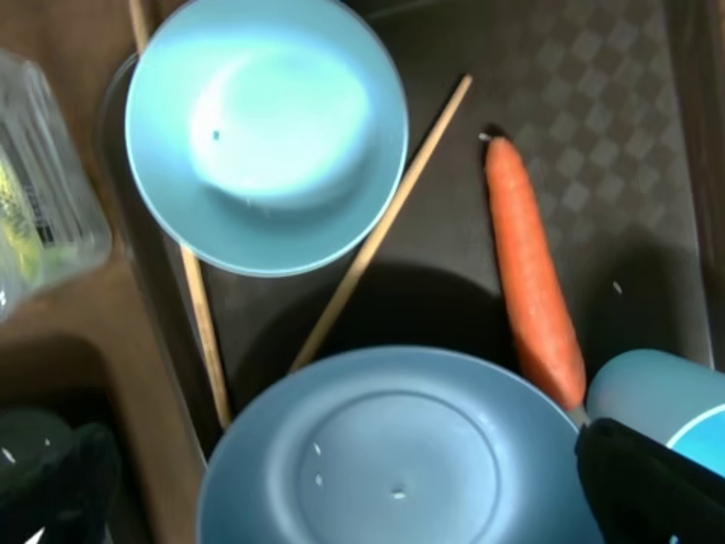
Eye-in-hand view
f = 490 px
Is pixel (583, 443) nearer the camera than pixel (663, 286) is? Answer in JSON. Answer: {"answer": true}
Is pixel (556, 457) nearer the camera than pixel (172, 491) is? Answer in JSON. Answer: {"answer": true}
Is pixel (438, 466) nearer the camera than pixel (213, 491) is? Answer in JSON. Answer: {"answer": false}
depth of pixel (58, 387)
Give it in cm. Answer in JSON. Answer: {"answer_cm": 28.1}
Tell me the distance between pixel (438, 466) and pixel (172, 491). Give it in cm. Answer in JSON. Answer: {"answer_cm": 16.0}
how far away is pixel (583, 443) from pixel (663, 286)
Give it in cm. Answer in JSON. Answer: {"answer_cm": 20.1}
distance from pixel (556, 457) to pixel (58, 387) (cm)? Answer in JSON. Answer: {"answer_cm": 27.9}
